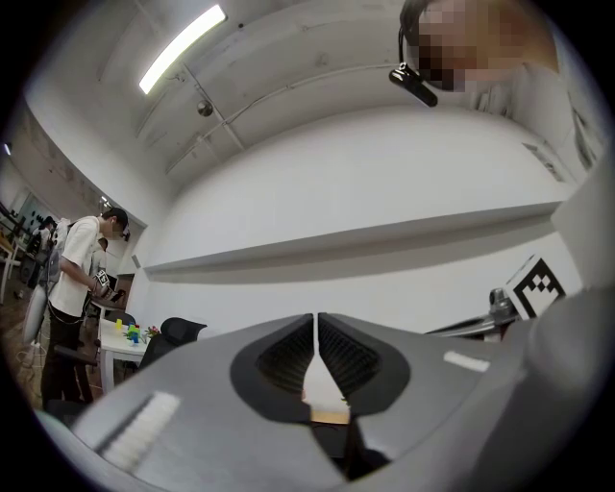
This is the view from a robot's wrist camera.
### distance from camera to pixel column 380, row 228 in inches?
21.4 inches.

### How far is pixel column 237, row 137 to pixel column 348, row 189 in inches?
69.0 inches.

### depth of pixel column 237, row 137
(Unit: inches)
58.8 inches.

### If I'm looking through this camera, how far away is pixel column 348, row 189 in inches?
26.5 inches.

